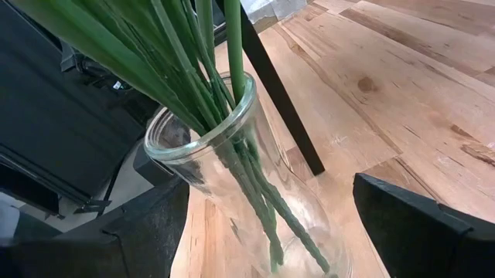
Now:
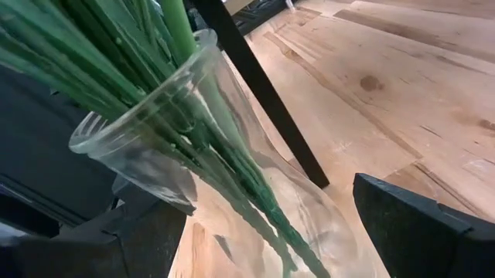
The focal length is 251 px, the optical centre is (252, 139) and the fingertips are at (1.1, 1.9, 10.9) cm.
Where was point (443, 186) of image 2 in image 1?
[415, 177]
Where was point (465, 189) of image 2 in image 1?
[432, 180]
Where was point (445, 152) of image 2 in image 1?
[421, 150]
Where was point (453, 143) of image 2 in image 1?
[428, 142]
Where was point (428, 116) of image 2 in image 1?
[411, 118]
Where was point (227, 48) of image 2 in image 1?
[249, 51]
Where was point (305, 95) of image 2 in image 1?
[309, 90]
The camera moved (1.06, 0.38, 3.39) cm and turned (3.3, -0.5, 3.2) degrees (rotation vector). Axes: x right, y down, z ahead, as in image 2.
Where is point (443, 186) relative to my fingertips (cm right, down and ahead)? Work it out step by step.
Same point in image 1: (415, 177)
Lens distortion: small
Without the rotation = (415, 177) rotated by (-3.3, 0.5, -3.2) degrees = (422, 183)
Disparity in x = 422 - 443 = -21 px
Pixels from centre = 422 - 252 = 170 px
Depth = (focal length * move right - pixels from centre * move ahead) / disparity = (251 * 1.06 - 170 * 3.39) / (-21) = (266.06 - 576.3) / (-21) = -310.24 / (-21) = 14.8 cm
Right of the camera = (x - centre x) * depth / focal length = (443 - 252) * 14.8 / 251 = 11.3 cm
Down from the camera = (y - centre y) * depth / focal length = (186 - 139) * 14.8 / 251 = 2.8 cm
From the fingertips = (right, down, depth) - fingertips = (11.3, 2.8, 14.8) - (1.1, 1.9, 10.9) = (10.2, 0.9, 3.9) cm
Between the fingers? no
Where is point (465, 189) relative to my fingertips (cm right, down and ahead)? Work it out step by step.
Same point in image 1: (432, 180)
Lens distortion: small
Without the rotation = (432, 180) rotated by (-3.3, 0.5, -3.2) degrees = (440, 185)
Disparity in x = 440 - 465 = -25 px
Pixels from centre = 440 - 252 = 188 px
Depth = (focal length * move right - pixels from centre * move ahead) / disparity = (251 * 1.06 - 188 * 3.39) / (-25) = (266.06 - 637.32) / (-25) = -371.26 / (-25) = 14.9 cm
Right of the camera ~ 12.9 cm
Down from the camera ~ 3.0 cm
From the fingertips = (right, down, depth) - fingertips = (12.9, 3.0, 14.9) - (1.1, 1.9, 10.9) = (11.8, 1.1, 4.0) cm
Between the fingers? no
